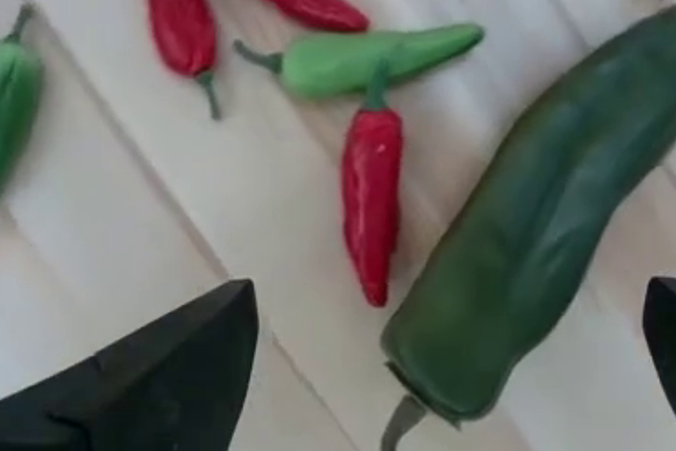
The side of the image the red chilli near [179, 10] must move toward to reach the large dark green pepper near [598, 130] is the right.
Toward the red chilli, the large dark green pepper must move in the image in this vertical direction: up.
